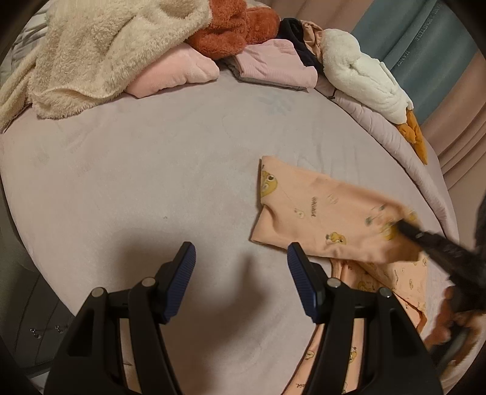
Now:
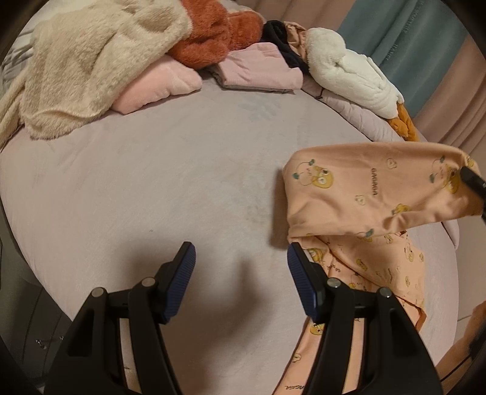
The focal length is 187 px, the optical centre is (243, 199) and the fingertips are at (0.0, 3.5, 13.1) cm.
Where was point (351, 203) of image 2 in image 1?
[361, 204]
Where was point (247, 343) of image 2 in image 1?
[261, 338]
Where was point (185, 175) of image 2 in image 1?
[201, 162]
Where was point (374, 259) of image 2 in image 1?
[382, 260]
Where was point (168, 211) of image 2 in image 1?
[183, 198]
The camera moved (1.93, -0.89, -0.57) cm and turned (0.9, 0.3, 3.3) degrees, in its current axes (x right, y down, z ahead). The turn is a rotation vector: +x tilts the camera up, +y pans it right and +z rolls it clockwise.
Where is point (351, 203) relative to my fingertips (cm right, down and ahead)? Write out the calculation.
In image 1: (361, 204)
Lens distortion: too large to triangulate
Estimated depth ≈ 17.5 cm
Right of the camera ≈ 11.5 cm
Down from the camera ≈ 0.5 cm
From the fingertips = (right, down, depth) − fingertips = (11.5, 0.5, 17.5) − (0.0, 3.5, 13.1) = (11.5, -3.0, 4.4) cm
Between the fingers? no
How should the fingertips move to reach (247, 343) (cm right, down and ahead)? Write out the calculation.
In image 1: (261, 338)
Lens distortion: too large to triangulate
Estimated depth ≈ 14.2 cm
Right of the camera ≈ 0.4 cm
Down from the camera ≈ 14.0 cm
From the fingertips = (right, down, depth) − fingertips = (0.4, 14.0, 14.2) − (0.0, 3.5, 13.1) = (0.4, 10.5, 1.1) cm
Between the fingers? no
